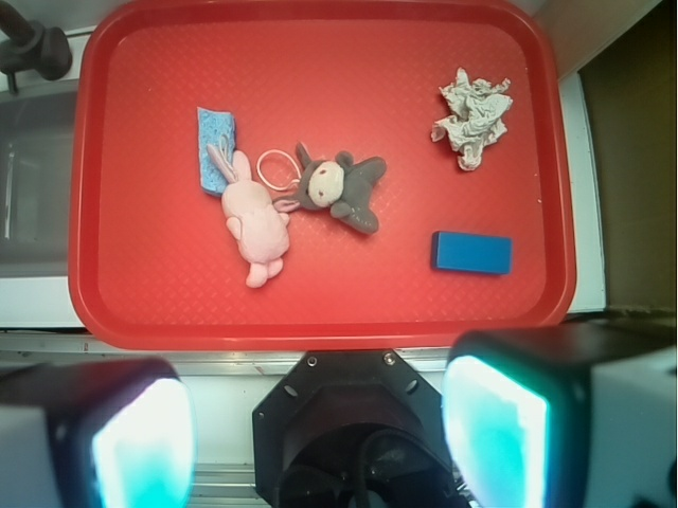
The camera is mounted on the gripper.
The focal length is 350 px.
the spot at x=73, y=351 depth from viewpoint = 283 millimetres
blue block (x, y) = x=470, y=252
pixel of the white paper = x=470, y=115
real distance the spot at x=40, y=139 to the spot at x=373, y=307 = 331 millimetres
